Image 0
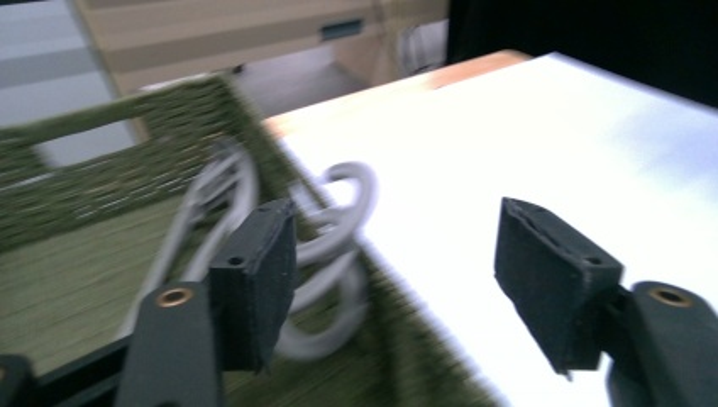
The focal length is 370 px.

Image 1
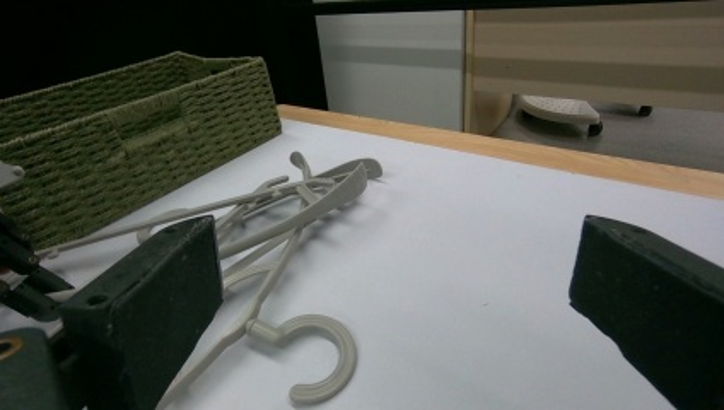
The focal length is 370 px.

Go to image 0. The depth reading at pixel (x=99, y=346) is 26.5 cm.
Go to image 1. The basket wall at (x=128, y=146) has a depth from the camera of 43.6 cm.
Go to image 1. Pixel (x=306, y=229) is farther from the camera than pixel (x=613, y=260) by 30.4 cm.
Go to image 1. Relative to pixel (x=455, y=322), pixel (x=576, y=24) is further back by 92.5 cm.
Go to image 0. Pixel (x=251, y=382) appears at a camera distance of 24.9 cm.
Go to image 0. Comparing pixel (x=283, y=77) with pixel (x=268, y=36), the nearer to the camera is pixel (x=268, y=36).
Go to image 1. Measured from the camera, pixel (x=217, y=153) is 52.8 cm away.
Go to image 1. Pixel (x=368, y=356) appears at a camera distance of 25.3 cm.
